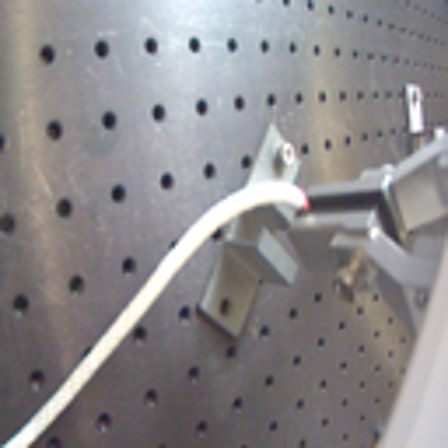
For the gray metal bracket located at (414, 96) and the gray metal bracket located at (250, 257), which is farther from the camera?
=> The gray metal bracket located at (414, 96), I'd say.
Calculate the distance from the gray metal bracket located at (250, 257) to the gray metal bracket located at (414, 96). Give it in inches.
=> 9.7 inches or so.
